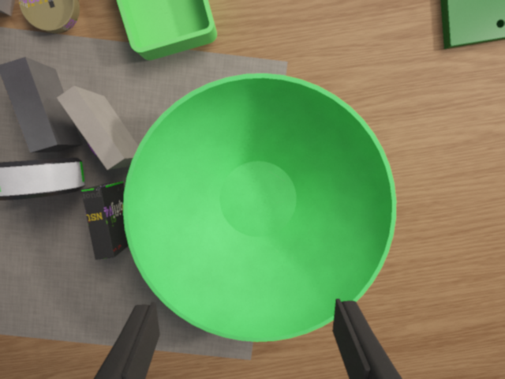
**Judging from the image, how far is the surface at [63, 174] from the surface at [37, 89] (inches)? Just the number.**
3

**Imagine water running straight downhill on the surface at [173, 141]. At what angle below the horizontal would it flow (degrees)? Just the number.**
53

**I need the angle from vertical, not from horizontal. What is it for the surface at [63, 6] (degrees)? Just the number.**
90

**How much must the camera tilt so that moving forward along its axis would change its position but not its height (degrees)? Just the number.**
82

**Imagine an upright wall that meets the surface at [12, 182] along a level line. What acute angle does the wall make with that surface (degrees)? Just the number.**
83

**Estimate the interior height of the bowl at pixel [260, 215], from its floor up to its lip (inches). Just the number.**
3

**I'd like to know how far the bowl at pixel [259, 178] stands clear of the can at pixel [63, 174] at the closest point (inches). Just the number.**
3

